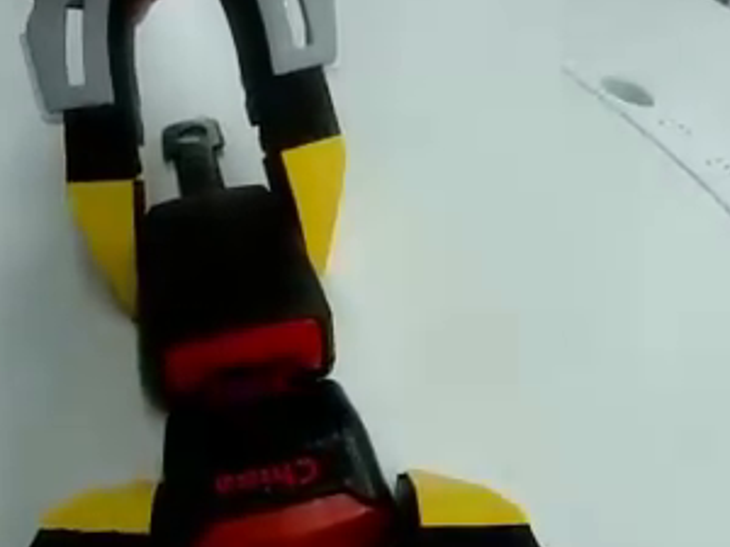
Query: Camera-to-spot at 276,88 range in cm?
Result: 14.9 cm
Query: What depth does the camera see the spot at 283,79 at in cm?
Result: 14.9 cm
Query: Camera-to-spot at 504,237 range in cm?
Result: 19.8 cm
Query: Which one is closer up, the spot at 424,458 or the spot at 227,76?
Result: the spot at 424,458
